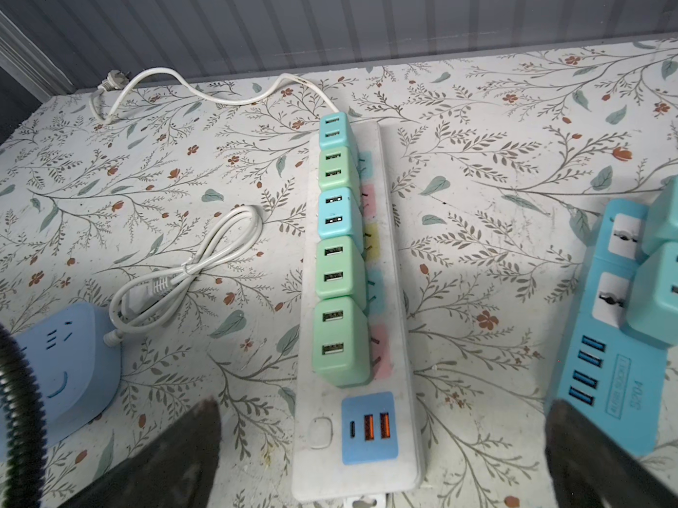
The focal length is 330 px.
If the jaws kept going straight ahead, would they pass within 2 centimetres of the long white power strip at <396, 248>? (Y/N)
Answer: N.
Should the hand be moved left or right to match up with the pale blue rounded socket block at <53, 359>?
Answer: Left, that's it.
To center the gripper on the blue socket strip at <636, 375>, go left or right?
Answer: Hmm, right.
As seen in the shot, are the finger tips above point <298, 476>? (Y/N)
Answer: Y.
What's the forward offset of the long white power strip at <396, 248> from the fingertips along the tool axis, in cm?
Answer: 17.7 centimetres or so.
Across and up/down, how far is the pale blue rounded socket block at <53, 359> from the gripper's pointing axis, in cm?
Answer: It's 27.1 centimetres left and 12.6 centimetres down in the gripper's frame.
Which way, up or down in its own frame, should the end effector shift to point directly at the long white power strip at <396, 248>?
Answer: For pointing at the long white power strip at <396, 248>, the required vertical shift in gripper coordinates is down.
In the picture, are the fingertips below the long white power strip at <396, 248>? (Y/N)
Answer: Y.
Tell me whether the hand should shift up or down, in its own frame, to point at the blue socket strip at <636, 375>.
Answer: For pointing at the blue socket strip at <636, 375>, the required vertical shift in the end effector's frame is down.
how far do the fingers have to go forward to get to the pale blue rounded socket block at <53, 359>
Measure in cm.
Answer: It's 13.9 centimetres.
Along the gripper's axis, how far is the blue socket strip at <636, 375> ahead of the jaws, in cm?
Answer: Approx. 6.9 centimetres.
